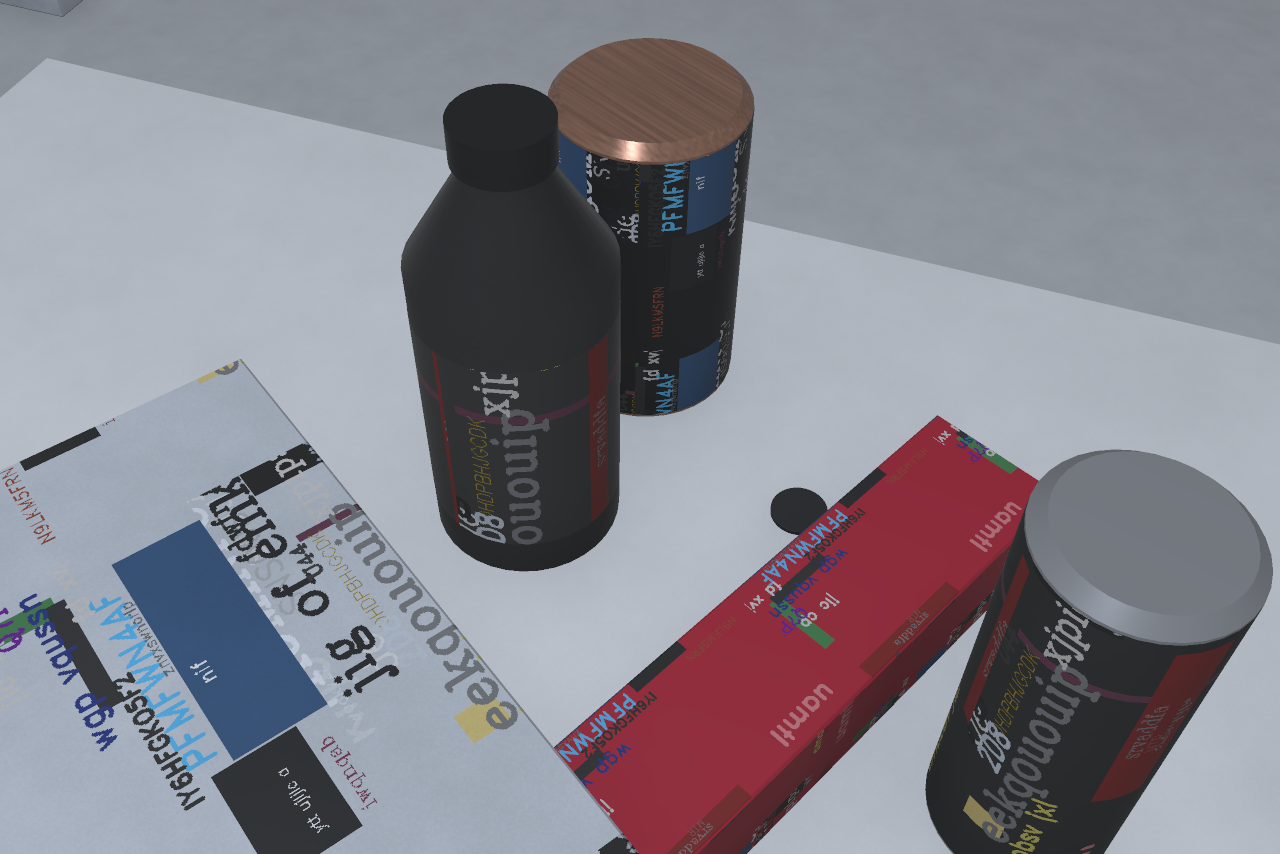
Judging by eye, the can at (663, 204) is 411 millimeters from the camera.
The camera sees the coin at (796, 509) at a depth of 458 millimeters.
From where the picture was taken, the surface at (277, 546) is about 372 millimeters away.
The photo places the box at (804, 652) at a depth of 378 millimeters.
The z-distance from the camera to the surface at (232, 525) is 377 millimeters.
